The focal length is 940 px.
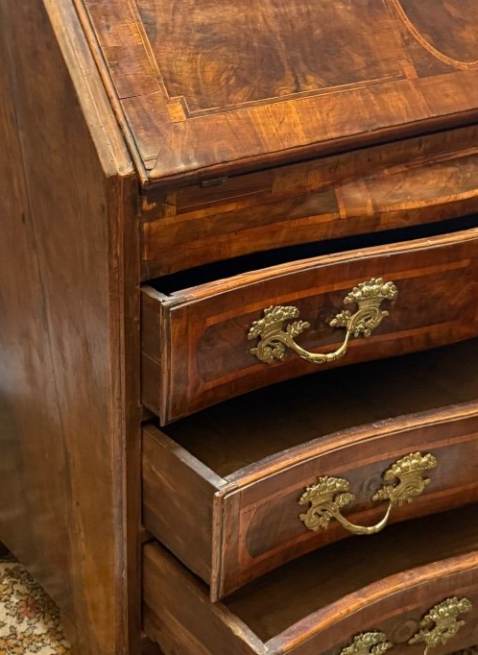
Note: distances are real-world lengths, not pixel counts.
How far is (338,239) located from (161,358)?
37cm

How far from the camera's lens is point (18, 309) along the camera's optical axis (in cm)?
117

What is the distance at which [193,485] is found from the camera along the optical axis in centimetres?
97

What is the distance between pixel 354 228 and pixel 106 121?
33cm

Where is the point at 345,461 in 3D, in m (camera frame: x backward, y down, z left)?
(-1.04, 0.15, -0.12)

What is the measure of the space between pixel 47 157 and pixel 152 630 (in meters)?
0.59

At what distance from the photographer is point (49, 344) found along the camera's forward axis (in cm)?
112

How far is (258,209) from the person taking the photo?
0.99 meters

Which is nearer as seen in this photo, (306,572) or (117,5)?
(117,5)

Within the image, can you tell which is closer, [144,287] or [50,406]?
[144,287]

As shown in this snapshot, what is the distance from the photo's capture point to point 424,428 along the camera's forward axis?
1.09 metres

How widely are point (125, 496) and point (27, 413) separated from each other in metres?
0.24

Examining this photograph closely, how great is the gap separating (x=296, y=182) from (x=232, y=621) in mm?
472

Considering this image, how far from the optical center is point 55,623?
1396 millimetres

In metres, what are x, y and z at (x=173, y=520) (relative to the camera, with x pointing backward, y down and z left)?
(-1.04, 0.21, 0.07)

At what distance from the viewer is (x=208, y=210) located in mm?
955

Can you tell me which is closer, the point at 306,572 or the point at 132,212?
the point at 132,212

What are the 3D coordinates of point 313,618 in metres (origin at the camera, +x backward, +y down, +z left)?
(-1.03, 0.31, -0.08)

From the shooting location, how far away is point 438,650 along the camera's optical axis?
1203 millimetres

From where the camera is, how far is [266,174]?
977 millimetres

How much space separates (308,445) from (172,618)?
0.28 m
